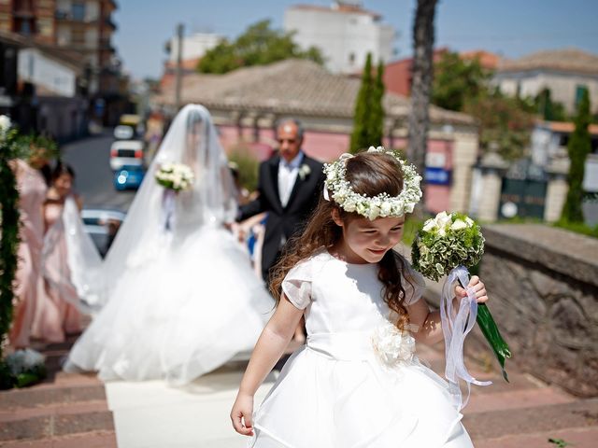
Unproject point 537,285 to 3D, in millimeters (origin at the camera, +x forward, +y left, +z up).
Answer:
(5234, -1815, -465)

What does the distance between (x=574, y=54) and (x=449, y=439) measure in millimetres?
67844

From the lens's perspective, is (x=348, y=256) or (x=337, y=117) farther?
(x=337, y=117)

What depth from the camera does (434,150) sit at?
30062mm

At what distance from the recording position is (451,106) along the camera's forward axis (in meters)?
42.1

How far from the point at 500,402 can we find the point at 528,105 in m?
45.5

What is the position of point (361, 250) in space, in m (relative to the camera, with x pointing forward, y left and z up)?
(2.73, -0.25, -0.11)

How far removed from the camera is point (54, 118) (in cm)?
5166

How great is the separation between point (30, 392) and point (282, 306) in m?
2.83

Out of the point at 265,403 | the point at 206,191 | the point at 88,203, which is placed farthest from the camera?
the point at 88,203

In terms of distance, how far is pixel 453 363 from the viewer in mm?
2719

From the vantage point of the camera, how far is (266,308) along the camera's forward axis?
5.31 m

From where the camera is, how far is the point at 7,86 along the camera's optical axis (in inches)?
1487

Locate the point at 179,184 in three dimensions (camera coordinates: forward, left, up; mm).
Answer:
(5676, 982, 327)

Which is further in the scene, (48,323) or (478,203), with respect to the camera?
(478,203)

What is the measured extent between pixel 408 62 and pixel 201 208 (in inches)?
1720

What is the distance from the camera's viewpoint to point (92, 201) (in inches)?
1032

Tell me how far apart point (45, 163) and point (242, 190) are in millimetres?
2711

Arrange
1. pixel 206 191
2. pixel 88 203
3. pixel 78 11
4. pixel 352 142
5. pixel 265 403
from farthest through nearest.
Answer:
pixel 78 11 > pixel 88 203 > pixel 352 142 > pixel 206 191 > pixel 265 403

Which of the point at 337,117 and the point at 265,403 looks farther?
the point at 337,117

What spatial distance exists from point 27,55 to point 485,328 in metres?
53.4

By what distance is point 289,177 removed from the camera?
20.2 feet

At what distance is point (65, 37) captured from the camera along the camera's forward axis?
255 ft
